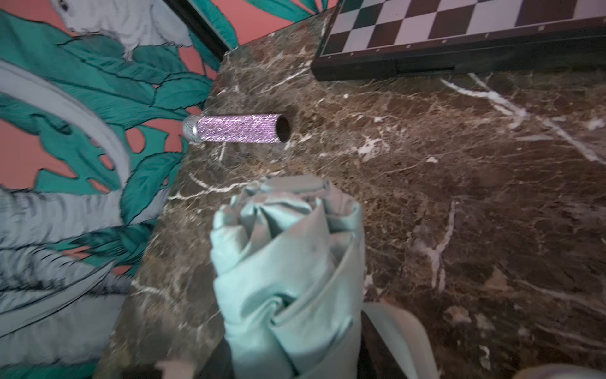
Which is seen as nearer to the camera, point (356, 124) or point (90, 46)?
point (356, 124)

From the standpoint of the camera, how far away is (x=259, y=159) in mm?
332

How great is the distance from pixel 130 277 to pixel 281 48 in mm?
527

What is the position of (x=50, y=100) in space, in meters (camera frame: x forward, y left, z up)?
(0.331, 0.389, 0.137)

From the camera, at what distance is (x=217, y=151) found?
402mm

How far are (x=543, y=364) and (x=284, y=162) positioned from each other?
281mm

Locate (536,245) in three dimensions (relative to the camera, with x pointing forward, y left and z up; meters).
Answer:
(0.150, -0.167, -0.033)

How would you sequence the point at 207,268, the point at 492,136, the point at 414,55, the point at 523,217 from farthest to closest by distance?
the point at 207,268 → the point at 414,55 → the point at 492,136 → the point at 523,217

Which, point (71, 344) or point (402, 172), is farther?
point (71, 344)

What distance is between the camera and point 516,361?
0.138 m

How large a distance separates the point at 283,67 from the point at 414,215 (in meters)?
0.319

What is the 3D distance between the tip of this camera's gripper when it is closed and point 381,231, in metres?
0.135

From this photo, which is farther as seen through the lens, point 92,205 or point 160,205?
point 160,205

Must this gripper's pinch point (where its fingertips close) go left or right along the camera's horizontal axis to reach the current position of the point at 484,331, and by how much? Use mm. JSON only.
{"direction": "right", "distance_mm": 126}

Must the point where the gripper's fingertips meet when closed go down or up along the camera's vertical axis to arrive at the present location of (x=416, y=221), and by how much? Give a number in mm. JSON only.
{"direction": "up", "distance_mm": 29}

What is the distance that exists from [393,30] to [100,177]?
1.684 ft

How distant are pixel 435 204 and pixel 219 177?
320 mm

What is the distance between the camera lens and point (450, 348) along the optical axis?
15.6cm

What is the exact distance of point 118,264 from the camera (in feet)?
1.391

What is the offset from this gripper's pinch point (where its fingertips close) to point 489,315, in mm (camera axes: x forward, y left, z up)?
(57, -130, -29)

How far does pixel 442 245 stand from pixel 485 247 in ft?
0.091

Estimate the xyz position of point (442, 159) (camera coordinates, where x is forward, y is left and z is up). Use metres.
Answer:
(0.198, -0.133, 0.031)

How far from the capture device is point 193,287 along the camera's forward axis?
0.319 m

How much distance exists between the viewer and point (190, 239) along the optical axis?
0.358 m

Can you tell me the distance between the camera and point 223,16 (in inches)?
18.54

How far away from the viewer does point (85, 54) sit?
360 mm

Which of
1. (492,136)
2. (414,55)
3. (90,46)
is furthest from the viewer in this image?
(90,46)
